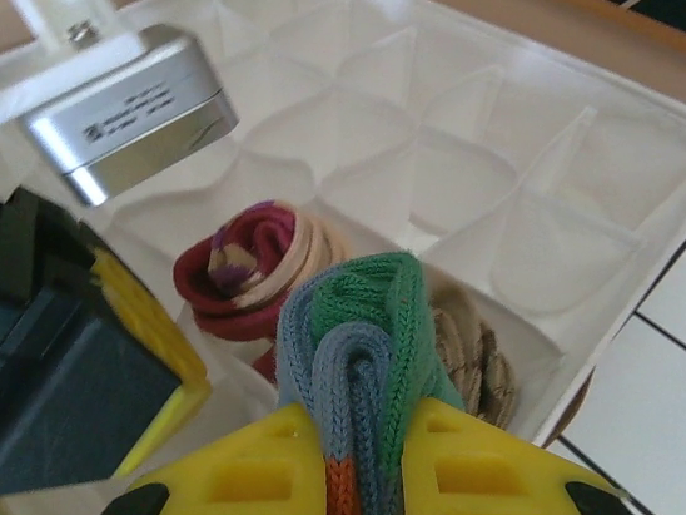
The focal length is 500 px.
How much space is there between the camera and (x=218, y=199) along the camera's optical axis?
24.9 centimetres

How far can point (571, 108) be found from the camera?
0.271 metres

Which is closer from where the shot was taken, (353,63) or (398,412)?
(398,412)

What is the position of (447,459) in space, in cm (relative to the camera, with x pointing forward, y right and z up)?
(7.0, 1.5, -2.8)

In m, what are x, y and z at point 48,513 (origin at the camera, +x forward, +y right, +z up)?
(0.168, -0.100, -0.086)

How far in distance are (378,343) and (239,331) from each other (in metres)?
0.104

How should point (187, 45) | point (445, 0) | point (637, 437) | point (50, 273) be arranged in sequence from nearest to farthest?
point (187, 45) < point (50, 273) < point (637, 437) < point (445, 0)

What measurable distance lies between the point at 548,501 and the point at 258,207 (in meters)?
0.165

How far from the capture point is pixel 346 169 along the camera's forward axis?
9.97 inches

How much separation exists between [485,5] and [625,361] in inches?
10.89

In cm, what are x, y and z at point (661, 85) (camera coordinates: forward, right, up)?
(31.4, 20.7, 11.2)

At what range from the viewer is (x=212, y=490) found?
66 millimetres

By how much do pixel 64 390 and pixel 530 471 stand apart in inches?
4.33

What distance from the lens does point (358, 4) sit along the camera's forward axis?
33.7cm

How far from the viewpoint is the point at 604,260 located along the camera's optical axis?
234 mm

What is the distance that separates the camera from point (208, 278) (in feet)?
0.634

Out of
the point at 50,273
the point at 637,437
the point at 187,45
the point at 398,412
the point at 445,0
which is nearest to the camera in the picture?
the point at 398,412

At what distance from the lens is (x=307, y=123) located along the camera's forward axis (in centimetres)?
27.9

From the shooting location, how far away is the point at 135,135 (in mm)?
106

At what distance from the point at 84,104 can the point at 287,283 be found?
102 mm

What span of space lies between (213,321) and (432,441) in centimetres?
12.9

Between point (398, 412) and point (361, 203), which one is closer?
point (398, 412)
